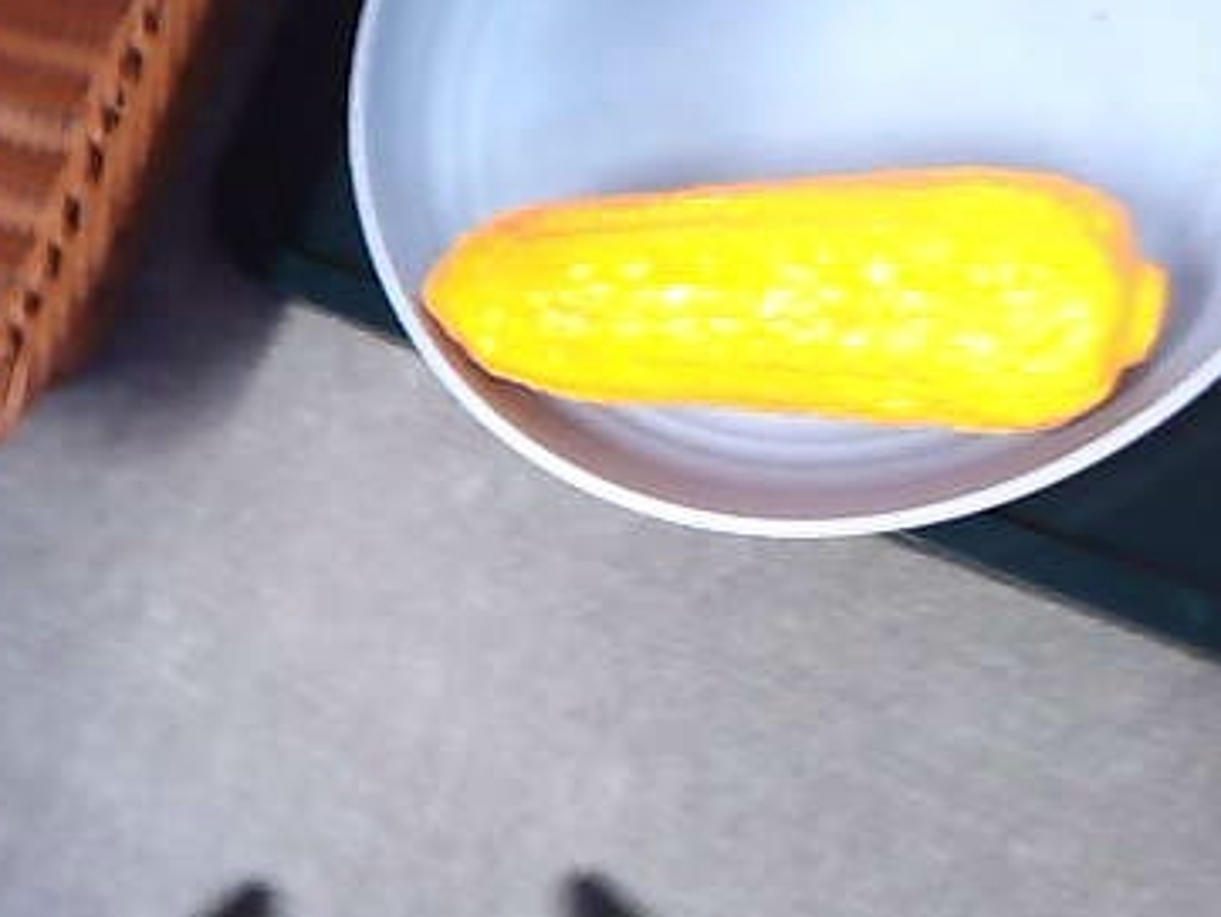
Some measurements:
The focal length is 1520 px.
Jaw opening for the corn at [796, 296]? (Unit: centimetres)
4 centimetres
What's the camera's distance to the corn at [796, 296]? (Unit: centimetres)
28 centimetres
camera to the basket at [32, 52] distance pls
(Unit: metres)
0.39 metres
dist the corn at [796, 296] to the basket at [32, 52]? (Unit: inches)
9 inches
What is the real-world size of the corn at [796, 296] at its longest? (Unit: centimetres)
14 centimetres
